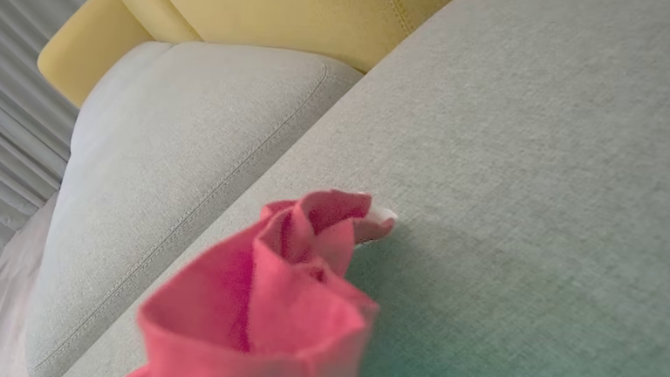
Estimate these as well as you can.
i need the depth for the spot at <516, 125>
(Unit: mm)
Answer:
Roughly 202 mm
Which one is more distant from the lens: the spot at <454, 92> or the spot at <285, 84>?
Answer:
The spot at <285, 84>
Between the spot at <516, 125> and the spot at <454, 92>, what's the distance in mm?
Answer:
Roughly 57 mm
